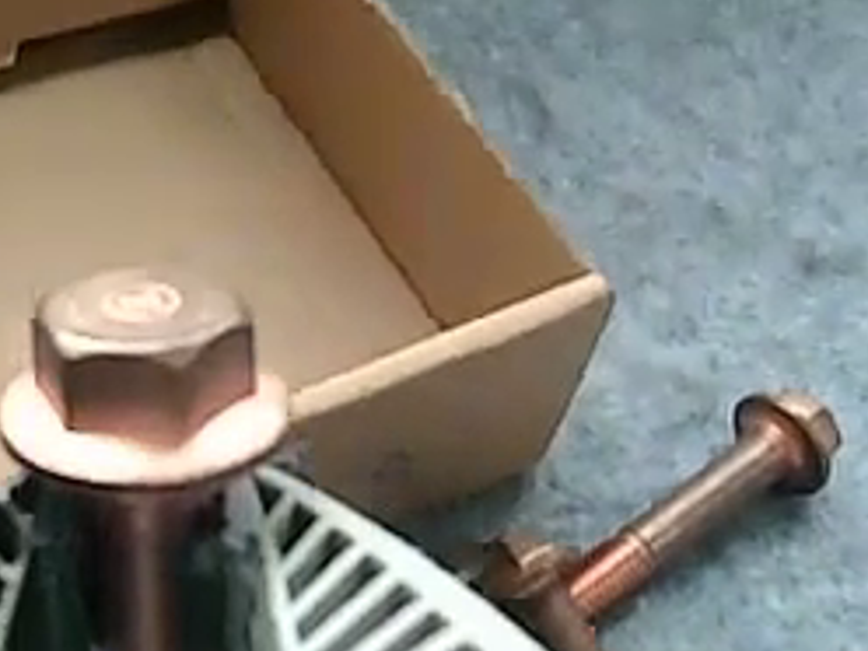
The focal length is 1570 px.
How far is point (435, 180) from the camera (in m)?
0.294
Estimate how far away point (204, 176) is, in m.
0.331
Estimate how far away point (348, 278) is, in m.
0.316
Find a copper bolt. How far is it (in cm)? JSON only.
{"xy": [782, 453], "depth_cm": 28.7}
